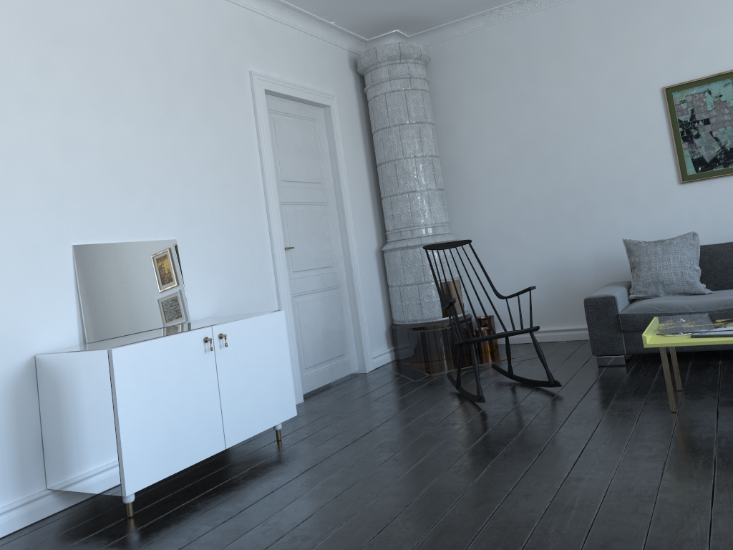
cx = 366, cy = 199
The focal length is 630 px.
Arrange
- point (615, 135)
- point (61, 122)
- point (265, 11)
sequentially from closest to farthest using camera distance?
1. point (61, 122)
2. point (265, 11)
3. point (615, 135)

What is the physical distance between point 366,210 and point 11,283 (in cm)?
342

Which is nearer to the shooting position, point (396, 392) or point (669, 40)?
point (396, 392)

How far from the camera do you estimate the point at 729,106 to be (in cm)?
500

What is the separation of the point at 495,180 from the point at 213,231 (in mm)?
2902

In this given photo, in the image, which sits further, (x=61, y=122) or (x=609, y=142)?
(x=609, y=142)

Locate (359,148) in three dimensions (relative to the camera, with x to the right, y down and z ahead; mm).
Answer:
(-65, -487, 5996)

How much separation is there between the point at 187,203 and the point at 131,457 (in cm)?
168

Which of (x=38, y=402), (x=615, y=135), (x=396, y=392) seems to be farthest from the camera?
(x=615, y=135)

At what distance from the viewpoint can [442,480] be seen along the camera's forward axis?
265 centimetres

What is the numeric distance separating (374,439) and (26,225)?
207cm

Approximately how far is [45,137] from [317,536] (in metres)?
2.31

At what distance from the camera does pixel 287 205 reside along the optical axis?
4.96m

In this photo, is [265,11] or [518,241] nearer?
[265,11]

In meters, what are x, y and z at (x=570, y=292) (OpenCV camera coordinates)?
(1.81, 0.82, 5.60)

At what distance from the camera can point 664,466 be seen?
2.47 metres

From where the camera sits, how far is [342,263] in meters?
5.50

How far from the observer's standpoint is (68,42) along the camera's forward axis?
342 cm

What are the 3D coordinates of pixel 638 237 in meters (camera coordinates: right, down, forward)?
(2.30, 0.32, 5.33)

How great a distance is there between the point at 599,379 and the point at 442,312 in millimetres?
1760

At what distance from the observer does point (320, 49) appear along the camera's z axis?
568 centimetres

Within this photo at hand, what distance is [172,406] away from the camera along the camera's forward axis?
2.92 meters

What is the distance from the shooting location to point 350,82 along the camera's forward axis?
6.05 metres
